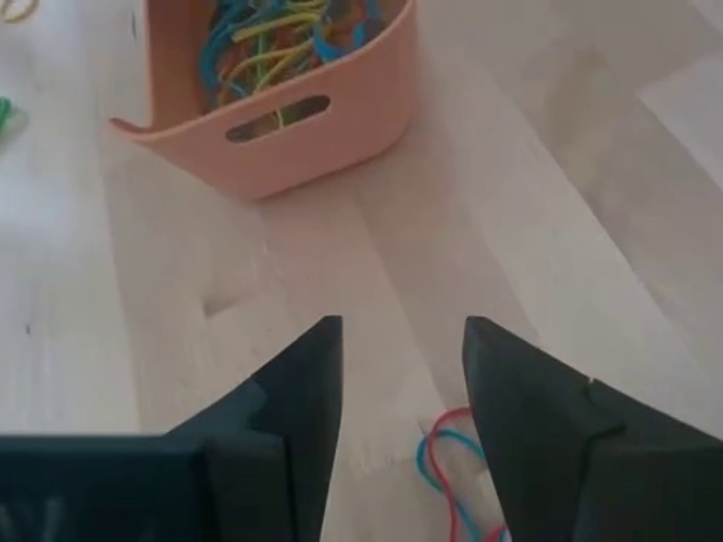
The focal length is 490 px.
Prompt: camera to the point at (x=449, y=97) distance pls
Answer in a sentence.
Response: That's 26.0 centimeters.

Prompt: distance from camera to the orange bin at (x=273, y=91)? Tell me briefly.
Response: Looks like 18.7 centimeters.

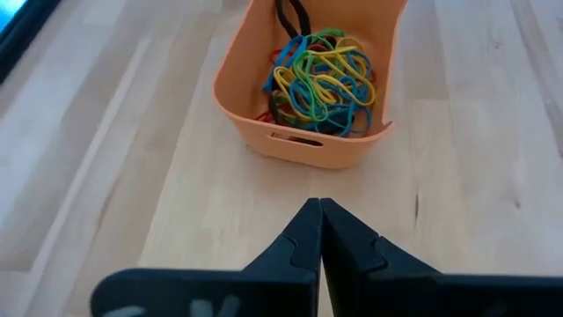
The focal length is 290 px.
Prompt: camera to the point at (x=354, y=268) distance pls
Answer in a sentence.
Response: That's 6.3 centimeters.

Prompt: distance from camera to the point at (x=443, y=240)? Tell me briefly.
Response: Looks like 23.9 centimeters.

